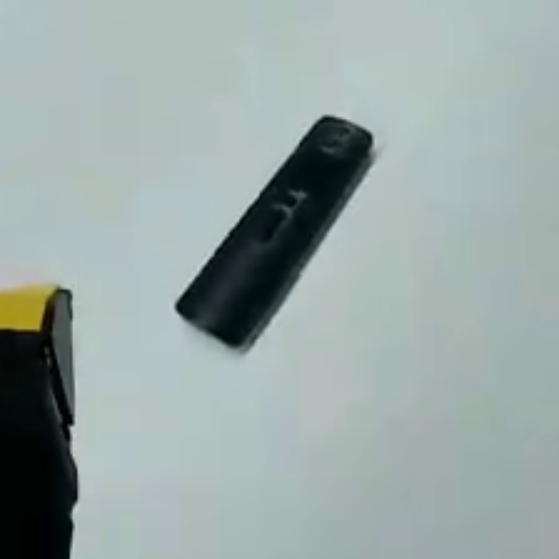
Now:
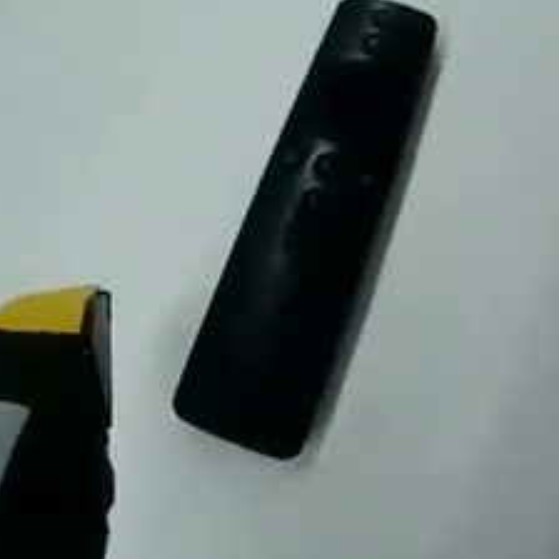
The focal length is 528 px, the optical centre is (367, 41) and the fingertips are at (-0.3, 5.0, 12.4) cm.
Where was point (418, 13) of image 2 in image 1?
[364, 131]
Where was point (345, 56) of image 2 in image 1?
[316, 148]
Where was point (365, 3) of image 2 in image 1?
[334, 122]
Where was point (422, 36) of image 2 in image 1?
[363, 144]
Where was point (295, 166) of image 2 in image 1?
[275, 202]
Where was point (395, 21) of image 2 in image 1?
[349, 132]
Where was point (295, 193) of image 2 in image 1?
[273, 215]
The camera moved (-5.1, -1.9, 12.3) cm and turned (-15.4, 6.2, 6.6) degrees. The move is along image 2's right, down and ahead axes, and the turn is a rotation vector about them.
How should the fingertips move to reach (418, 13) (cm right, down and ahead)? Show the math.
Match in image 1: (364, 131)
Lens distortion: small
With the camera's turn undone = (364, 131) rotated by (15.4, -6.2, -6.6) degrees = (309, -9)
Disparity in x = 309 - 418 = -109 px
Pixels from centre = 309 - 367 = -58 px
Depth = (focal length * move right - pixels from centre * move ahead) / disparity = (528 * (-5.1) - (-58) * 12.3) / (-109) = (-2692.8 - (-713.4)) / (-109) = -1979.4 / (-109) = 18.2 cm
Right of the camera = (x - centre x) * depth / focal length = (418 - 367) * 18.2 / 528 = 1.8 cm
Down from the camera = (y - centre y) * depth / focal length = (13 - 41) * 18.2 / 528 = -1.0 cm
From the fingertips = (right, down, depth) - fingertips = (1.8, -1.0, 18.2) - (-0.3, 5.0, 12.4) = (2.1, -6.0, 5.8) cm
Would the fingertips close on that exact spot? no
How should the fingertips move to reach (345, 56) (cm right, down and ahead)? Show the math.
Match in image 1: (316, 148)
Lens distortion: small
With the camera's turn undone = (316, 148) rotated by (15.4, -6.2, -6.6) degrees = (263, 14)
Disparity in x = 263 - 345 = -82 px
Pixels from centre = 263 - 367 = -104 px
Depth = (focal length * move right - pixels from centre * move ahead) / disparity = (528 * (-5.1) - (-104) * 12.3) / (-82) = (-2692.8 - (-1279.2)) / (-82) = -1413.6 / (-82) = 17.2 cm
Right of the camera = (x - centre x) * depth / focal length = (345 - 367) * 17.2 / 528 = -0.7 cm
Down from the camera = (y - centre y) * depth / focal length = (56 - 41) * 17.2 / 528 = 0.5 cm
From the fingertips = (right, down, depth) - fingertips = (-0.7, 0.5, 17.2) - (-0.3, 5.0, 12.4) = (-0.4, -4.5, 4.8) cm
Would the fingertips close on that exact spot? no
